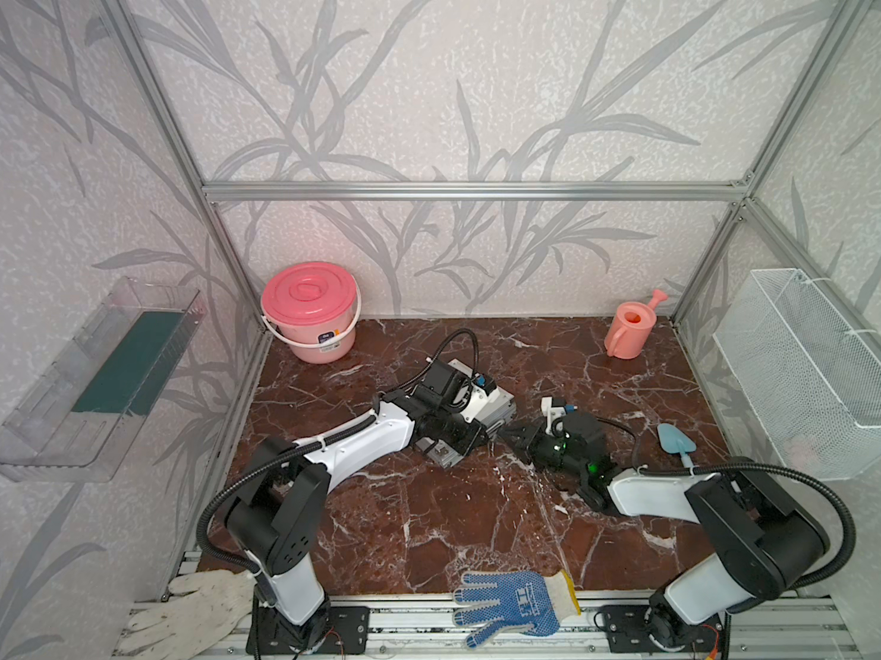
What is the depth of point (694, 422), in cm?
102.1
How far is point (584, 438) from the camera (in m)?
0.70
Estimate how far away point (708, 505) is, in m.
0.48
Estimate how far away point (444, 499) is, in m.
0.91
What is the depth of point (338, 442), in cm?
53.3
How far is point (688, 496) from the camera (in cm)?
49.9
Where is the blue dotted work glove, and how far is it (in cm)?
(524, 603), 77.7 cm
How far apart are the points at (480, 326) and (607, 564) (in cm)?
65.4
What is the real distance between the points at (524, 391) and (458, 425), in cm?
33.9
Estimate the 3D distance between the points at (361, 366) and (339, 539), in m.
0.43
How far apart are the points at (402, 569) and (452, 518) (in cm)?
13.3
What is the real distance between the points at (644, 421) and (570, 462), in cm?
36.0
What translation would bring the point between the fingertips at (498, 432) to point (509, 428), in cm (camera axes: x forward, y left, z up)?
-1.9, -2.0, 1.0
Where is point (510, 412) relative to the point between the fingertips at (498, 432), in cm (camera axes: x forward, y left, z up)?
5.0, -3.2, 3.4
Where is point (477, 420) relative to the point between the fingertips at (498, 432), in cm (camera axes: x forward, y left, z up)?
-8.3, 4.7, 3.5
